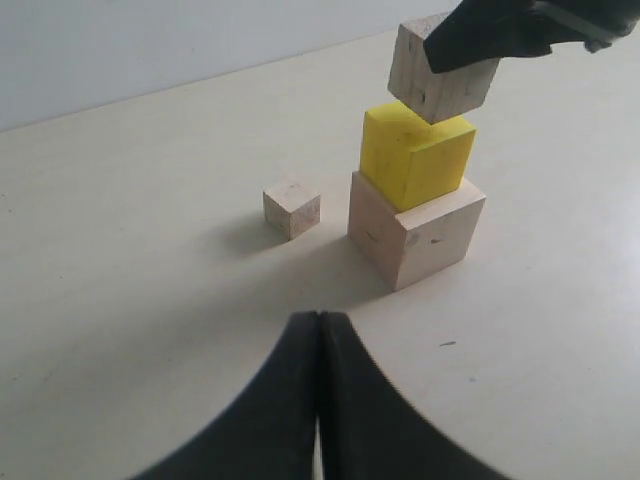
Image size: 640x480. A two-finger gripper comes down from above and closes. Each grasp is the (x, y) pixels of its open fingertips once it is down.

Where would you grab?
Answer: [[253, 231], [326, 197]]

